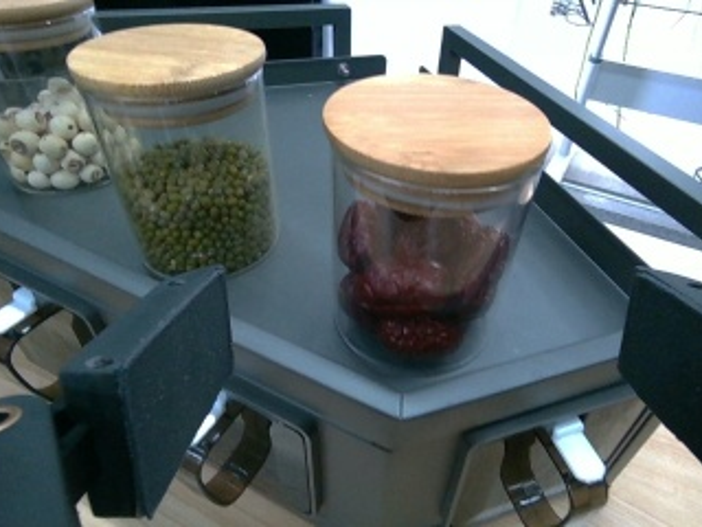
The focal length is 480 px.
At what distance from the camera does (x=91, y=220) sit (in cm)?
23.0

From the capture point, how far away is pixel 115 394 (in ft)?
0.207

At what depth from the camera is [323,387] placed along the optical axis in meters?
0.141

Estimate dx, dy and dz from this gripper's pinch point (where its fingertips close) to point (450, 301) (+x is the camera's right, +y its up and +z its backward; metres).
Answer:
(0.014, -0.005, -0.034)

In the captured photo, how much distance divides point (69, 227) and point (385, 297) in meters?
0.162

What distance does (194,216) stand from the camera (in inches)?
7.02

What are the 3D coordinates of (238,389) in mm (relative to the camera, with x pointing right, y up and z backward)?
(-38, -43, -164)

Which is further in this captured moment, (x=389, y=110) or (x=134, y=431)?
(x=389, y=110)

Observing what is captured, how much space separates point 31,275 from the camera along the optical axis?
0.205 metres

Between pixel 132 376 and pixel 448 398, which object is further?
pixel 448 398

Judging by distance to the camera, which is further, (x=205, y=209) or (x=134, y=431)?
(x=205, y=209)

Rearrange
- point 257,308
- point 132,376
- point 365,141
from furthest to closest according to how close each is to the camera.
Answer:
1. point 257,308
2. point 365,141
3. point 132,376

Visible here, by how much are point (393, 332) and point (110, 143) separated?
4.48 inches

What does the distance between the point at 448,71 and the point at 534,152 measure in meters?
0.225

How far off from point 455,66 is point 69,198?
0.790 feet

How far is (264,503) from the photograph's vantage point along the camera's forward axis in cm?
23.9

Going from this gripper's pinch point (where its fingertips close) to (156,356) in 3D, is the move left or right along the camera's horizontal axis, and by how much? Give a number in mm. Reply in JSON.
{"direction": "left", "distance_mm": 45}

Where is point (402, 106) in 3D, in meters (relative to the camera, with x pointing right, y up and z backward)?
(0.015, 0.045, -0.138)

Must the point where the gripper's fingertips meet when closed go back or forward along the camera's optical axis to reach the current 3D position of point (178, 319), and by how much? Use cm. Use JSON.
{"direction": "back", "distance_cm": 3.3}

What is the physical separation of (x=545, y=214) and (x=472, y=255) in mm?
122

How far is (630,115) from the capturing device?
2.112 meters

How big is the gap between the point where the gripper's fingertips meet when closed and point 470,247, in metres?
0.028

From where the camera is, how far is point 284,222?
0.753 ft

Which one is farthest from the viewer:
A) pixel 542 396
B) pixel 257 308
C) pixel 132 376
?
pixel 257 308

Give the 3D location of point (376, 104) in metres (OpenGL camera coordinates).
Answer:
(0.008, 0.046, -0.139)

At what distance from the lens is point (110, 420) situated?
0.064 meters
